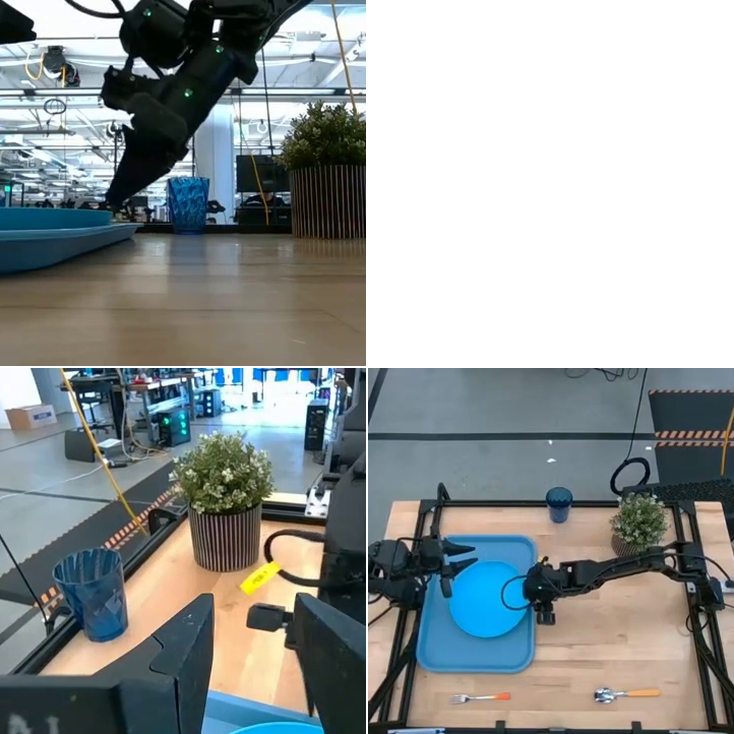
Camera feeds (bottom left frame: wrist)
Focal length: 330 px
> how long is the cup at (92, 594) actually, not in the image
131 millimeters.
> 100 millimeters of clearance, enough for the cup at (92, 594)? (Y/N)
Y.
> What distance is the cup at (92, 594) from the camera at?
424 millimeters.
